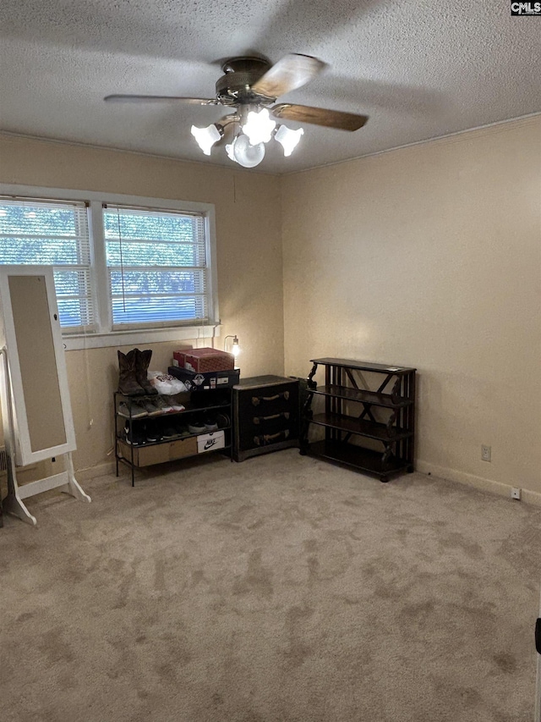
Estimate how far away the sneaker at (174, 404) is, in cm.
426.2
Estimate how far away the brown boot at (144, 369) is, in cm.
416.4
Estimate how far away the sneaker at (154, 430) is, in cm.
418.8
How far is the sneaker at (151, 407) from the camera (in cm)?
411.3
